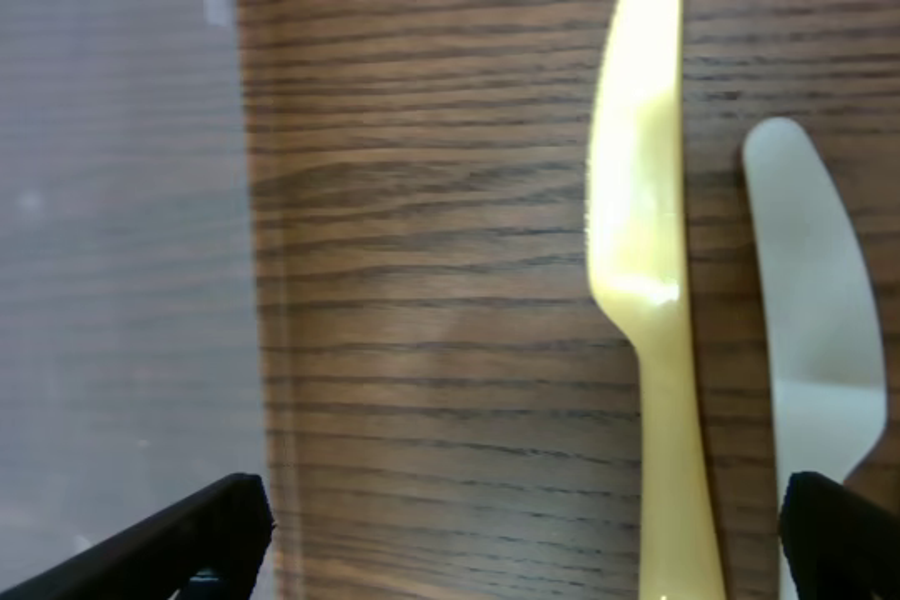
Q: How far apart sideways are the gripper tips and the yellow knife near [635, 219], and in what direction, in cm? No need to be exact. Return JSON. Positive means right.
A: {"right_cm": 3}
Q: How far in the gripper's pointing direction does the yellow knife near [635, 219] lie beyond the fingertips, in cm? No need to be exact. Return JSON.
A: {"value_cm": 5}
